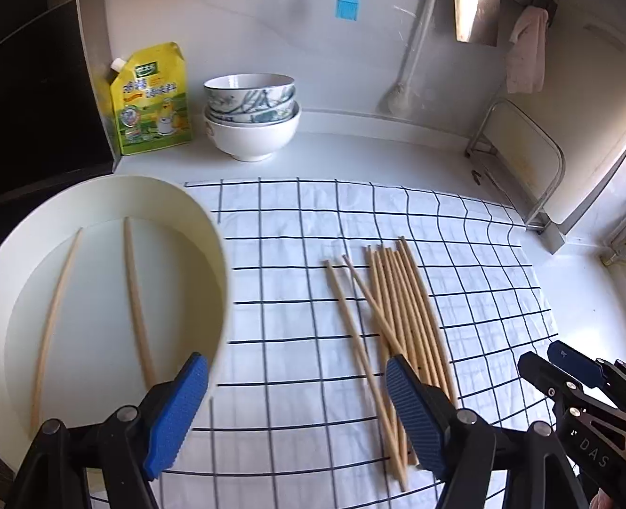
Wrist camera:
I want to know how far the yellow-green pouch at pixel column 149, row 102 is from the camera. It's roughly 35.4 centimeters from the lens.
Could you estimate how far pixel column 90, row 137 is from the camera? It's 31.5 centimeters away.
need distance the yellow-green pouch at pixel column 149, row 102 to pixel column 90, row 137 Estimated: 10.8 centimeters.
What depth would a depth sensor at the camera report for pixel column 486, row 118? It's about 45.1 centimeters away.
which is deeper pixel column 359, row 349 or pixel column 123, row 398 Pixel column 359, row 349, by depth.
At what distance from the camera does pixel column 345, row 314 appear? Maybe 26.9 centimeters.
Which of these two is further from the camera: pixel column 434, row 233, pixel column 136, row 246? The more distant is pixel column 434, row 233.
